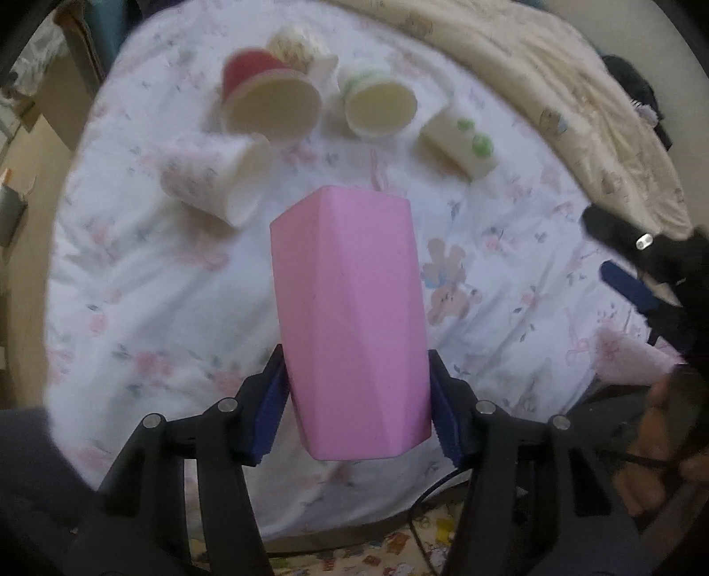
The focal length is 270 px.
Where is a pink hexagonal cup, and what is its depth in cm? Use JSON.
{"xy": [343, 248], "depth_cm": 8.6}
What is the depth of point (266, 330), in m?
0.186
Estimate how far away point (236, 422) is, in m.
0.070
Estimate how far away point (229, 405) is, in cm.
7.4
